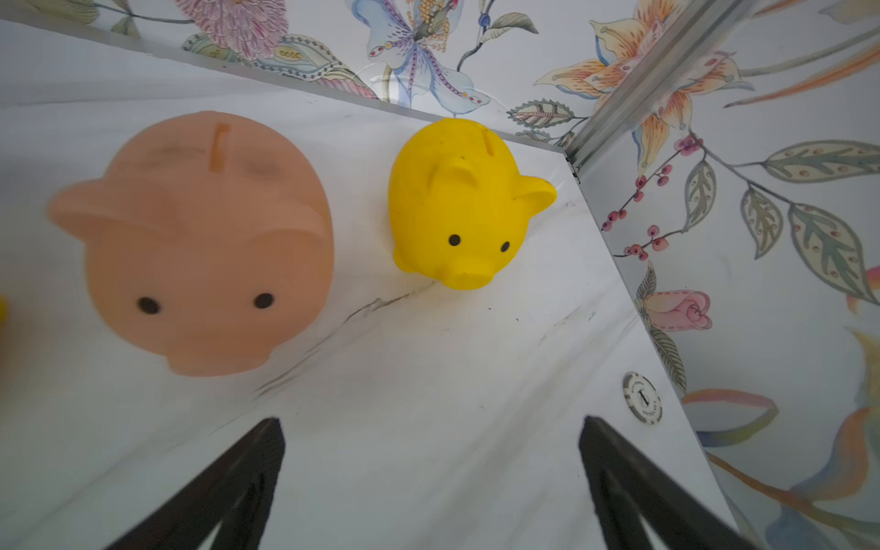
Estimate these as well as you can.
The gripper is lined up with the yellow piggy bank at (462, 201) once it moves 1.8 centimeters right and 3.7 centimeters up.
To line up on the peach-pink piggy bank at (203, 228), the camera view shows the gripper should go up.
The range from the camera to the peach-pink piggy bank at (203, 228) is 10.9 centimeters.
Looking through the camera, the yellow piggy bank at (462, 201) is about 18.2 centimeters away.
To line up with the peach-pink piggy bank at (203, 228), the gripper must shift left.
